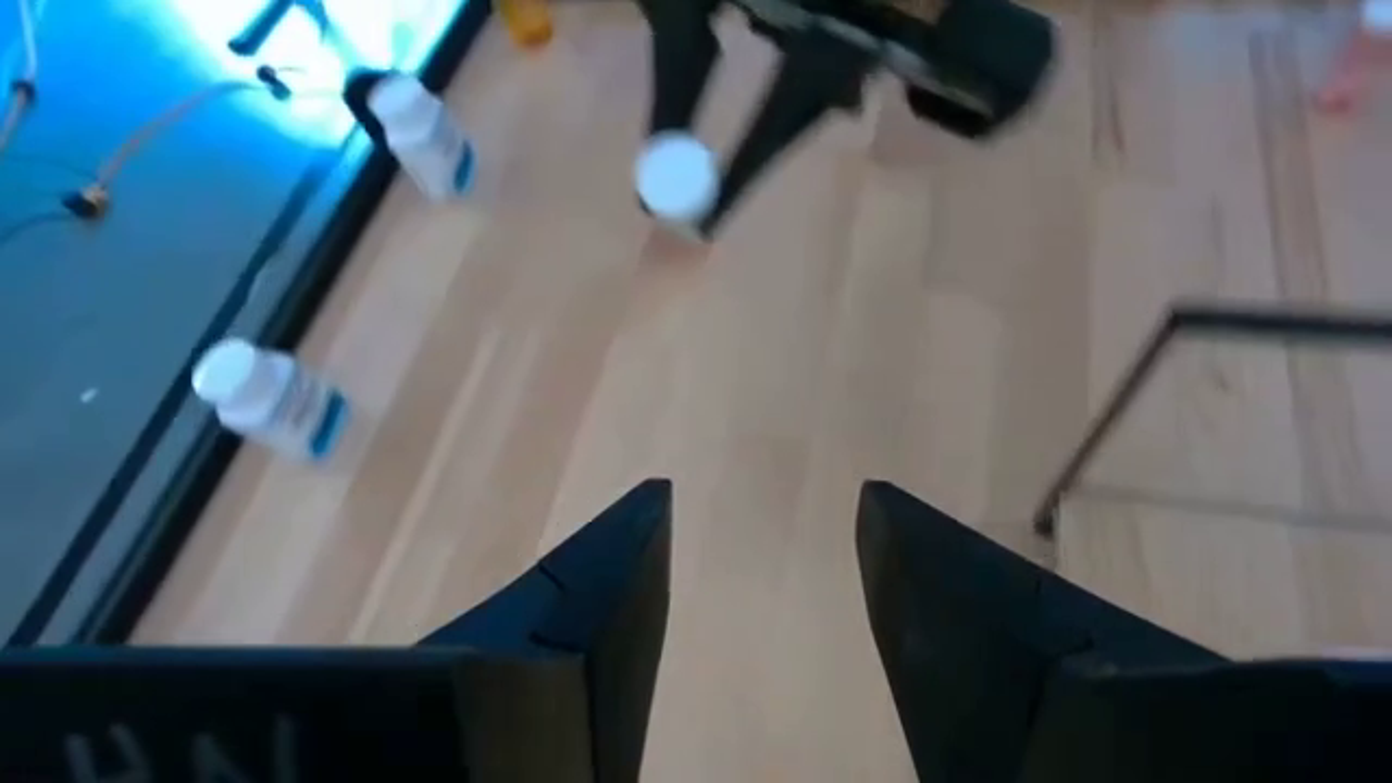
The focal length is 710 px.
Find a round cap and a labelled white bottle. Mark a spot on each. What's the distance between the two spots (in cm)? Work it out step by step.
Round cap: at (225, 368), depth ≈ 40.5 cm
Labelled white bottle: at (277, 403), depth ≈ 41.8 cm
Difference in the image plane ≈ 3.0 cm
Depth difference = 41.8 − 40.5 = 1.3 cm
Distance = √(difference in the image plane² + depth difference²) = √(3.0² + 1.3²) = 3.3 cm
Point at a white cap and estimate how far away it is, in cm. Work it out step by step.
Location: (675, 170)
Edges: (677, 131), (677, 220)
Apparent size = 220 − 131 = 89 px
True size ≈ 3.1 cm
Depth = focal length × true size / apparent size = 710 × 3.1 / 89 = 24.7 cm
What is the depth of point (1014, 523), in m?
0.355
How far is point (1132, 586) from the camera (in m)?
0.289
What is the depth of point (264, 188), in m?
2.148
